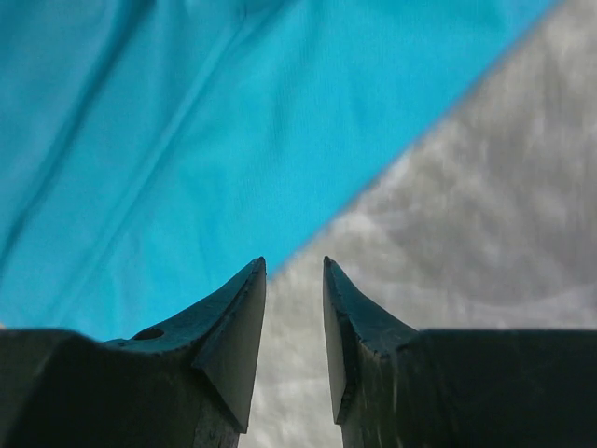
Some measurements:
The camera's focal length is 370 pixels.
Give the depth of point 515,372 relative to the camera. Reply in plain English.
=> 31 millimeters, roughly.
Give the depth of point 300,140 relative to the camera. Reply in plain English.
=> 184 millimeters, roughly.
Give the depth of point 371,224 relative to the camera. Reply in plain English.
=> 198 millimeters, roughly.
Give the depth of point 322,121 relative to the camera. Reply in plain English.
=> 178 millimeters, roughly.
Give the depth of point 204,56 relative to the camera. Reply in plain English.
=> 186 millimeters, roughly.
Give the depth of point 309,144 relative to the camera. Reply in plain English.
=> 184 millimeters, roughly.
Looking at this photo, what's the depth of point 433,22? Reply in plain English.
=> Looks like 147 millimeters.
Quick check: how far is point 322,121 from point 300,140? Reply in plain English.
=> ~14 millimeters
